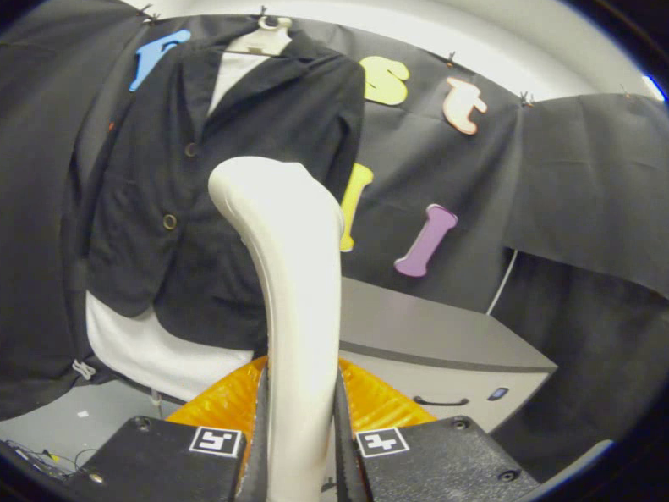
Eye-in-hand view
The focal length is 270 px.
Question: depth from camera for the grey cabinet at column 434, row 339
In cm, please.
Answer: 42.5 centimetres

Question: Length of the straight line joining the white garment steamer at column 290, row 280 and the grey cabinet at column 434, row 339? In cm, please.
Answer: 39.5 centimetres

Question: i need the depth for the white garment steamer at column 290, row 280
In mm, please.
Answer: 120 millimetres

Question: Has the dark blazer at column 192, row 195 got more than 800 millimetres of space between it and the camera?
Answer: no

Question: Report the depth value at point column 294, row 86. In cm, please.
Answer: 36.0 centimetres

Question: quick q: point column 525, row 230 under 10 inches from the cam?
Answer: no

